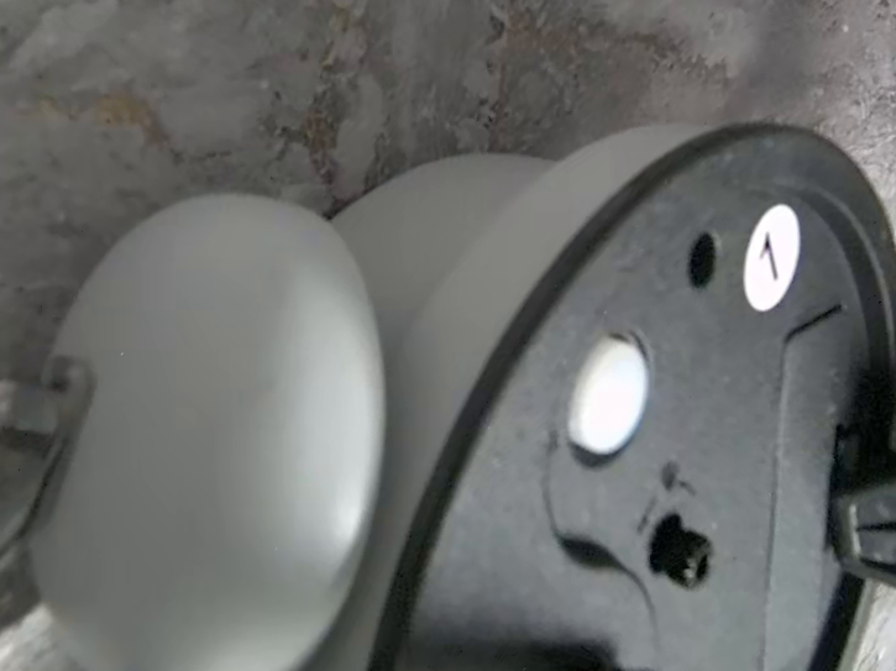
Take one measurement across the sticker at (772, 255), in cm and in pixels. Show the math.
Physical size ≈ 1.3 cm
Endpoints: (754, 309), (789, 206)
Size in the image = √((789 - 754)² + (309 - 206)²) = 109 px
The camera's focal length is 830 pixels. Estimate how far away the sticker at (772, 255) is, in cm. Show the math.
Distance = focal length · physical size / size in the image = 830 · 1.3 / 109 = 9.9 cm
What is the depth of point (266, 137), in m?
0.107
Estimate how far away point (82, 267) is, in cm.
9.5
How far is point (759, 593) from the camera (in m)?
0.123
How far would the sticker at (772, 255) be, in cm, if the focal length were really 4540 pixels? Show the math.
Distance = focal length · physical size / size in the image = 4540 · 1.3 / 109 = 54.1 cm
